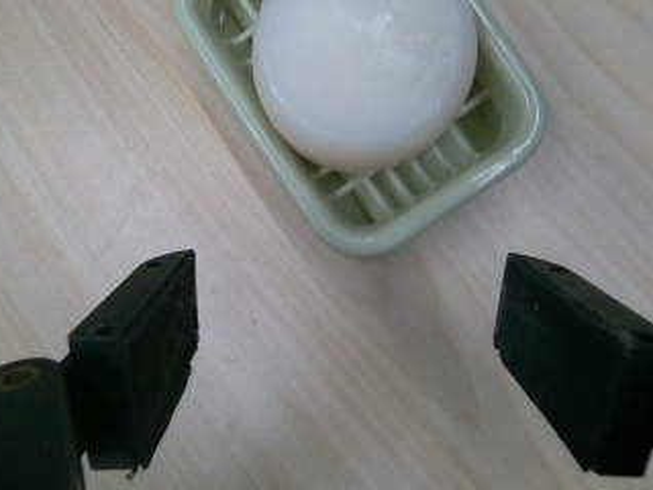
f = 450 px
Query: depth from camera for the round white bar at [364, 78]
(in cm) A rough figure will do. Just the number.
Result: 12
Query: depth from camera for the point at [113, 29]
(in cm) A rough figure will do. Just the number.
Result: 18
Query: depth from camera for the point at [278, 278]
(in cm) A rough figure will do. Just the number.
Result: 18
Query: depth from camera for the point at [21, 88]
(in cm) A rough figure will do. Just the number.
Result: 18
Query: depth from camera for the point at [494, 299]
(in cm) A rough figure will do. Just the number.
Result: 17
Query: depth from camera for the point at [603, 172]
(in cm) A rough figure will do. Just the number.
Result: 17
